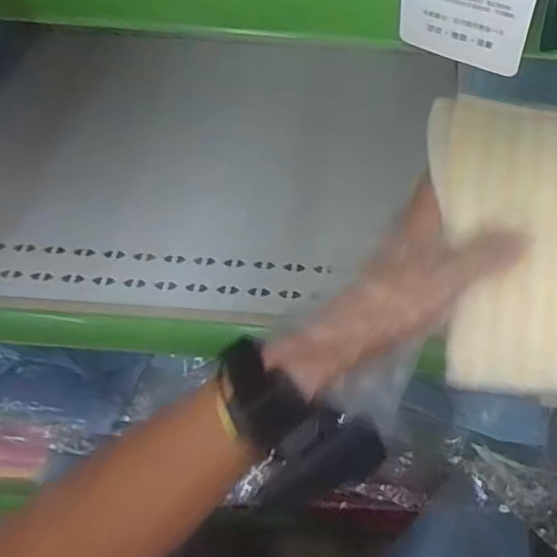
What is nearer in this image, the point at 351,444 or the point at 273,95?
the point at 351,444

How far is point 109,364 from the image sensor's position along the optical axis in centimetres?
70.7

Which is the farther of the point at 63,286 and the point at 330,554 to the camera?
the point at 330,554

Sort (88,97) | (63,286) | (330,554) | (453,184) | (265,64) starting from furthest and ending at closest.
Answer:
(330,554)
(265,64)
(88,97)
(63,286)
(453,184)

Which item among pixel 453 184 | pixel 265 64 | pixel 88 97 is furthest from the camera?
pixel 265 64

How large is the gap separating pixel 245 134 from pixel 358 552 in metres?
0.733

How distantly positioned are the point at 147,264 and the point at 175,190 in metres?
0.195

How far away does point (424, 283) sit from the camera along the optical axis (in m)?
0.283

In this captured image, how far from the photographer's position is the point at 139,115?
2.052 feet

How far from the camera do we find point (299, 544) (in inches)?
40.22

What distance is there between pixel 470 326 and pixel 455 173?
0.285 feet

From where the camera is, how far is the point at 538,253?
29.0 cm

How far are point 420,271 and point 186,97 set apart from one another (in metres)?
0.453

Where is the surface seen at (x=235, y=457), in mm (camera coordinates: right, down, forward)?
(-20, 93, 324)

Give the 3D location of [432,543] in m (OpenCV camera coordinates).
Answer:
(0.162, 0.269, 0.606)

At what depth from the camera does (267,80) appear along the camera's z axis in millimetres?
702

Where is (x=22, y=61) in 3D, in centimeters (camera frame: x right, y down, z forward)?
(-26.6, -23.2, 62.2)

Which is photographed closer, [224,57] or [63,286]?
[63,286]

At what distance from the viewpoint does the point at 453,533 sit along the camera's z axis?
1.953ft

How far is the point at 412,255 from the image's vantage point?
0.286 m

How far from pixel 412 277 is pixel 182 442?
5.72 inches

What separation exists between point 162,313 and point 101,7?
0.310 meters

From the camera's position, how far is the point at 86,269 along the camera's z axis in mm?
503
